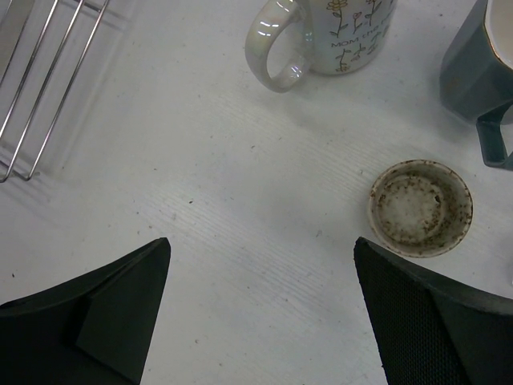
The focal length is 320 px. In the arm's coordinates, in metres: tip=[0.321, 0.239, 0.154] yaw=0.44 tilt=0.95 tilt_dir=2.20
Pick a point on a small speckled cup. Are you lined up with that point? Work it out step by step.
Small speckled cup: pixel (420, 207)
Spot straight below the gripper: (299, 224)
Offset right in the picture ≈ 0.101 m
Offset up in the picture ≈ 0.014 m
Picture right, in the arm's axes = (cos(yaw), sin(yaw)) = (cos(0.44), sin(0.44)) = (0.905, 0.426)
Picture up, in the arm's axes = (-sin(yaw), cos(yaw)) = (-0.426, 0.905)
Move = offset right × picture right + offset up × picture up = 0.101 × (0.905, 0.426) + 0.014 × (-0.426, 0.905) = (0.085, 0.056) m
Goal = tip + move = (0.321, 0.239) + (0.085, 0.056) = (0.406, 0.295) m
Distance to move = √(0.085² + 0.056²) = 0.102 m
Lined up (within 0.02 m)? 0.102 ≥ 0.02, so no
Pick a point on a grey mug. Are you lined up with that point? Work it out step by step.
Grey mug: pixel (477, 72)
Spot straight below the gripper: (299, 224)
Offset right in the picture ≈ 0.115 m
Offset up in the picture ≈ 0.091 m
Picture right, in the arm's axes = (cos(yaw), sin(yaw)) = (cos(0.44), sin(0.44)) = (0.905, 0.426)
Picture up, in the arm's axes = (-sin(yaw), cos(yaw)) = (-0.426, 0.905)
Move = offset right × picture right + offset up × picture up = 0.115 × (0.905, 0.426) + 0.091 × (-0.426, 0.905) = (0.065, 0.131) m
Goal = tip + move = (0.321, 0.239) + (0.065, 0.131) = (0.386, 0.370) m
Distance to move = √(0.065² + 0.131²) = 0.146 m
Lined up (within 0.02 m)? 0.146 ≥ 0.02, so no
